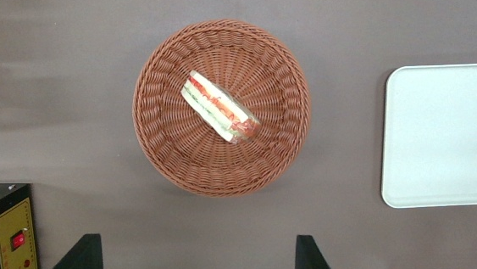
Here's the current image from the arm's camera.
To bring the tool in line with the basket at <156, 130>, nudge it left.
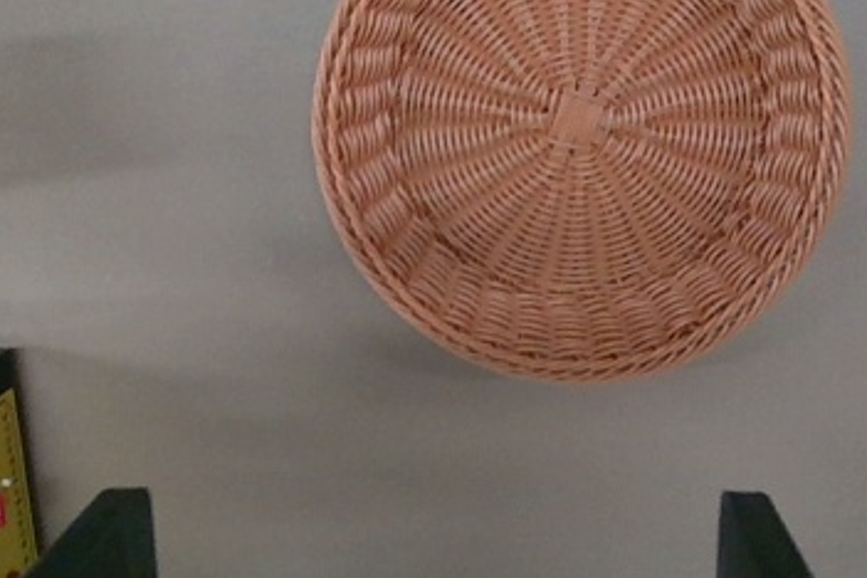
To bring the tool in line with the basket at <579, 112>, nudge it right.
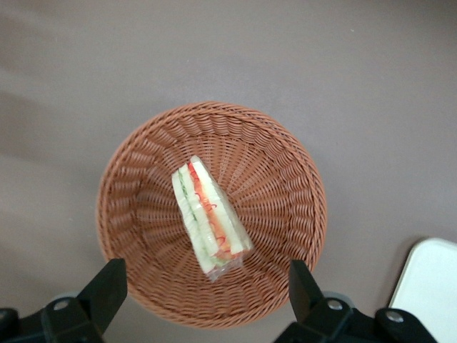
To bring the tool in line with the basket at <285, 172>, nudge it right.
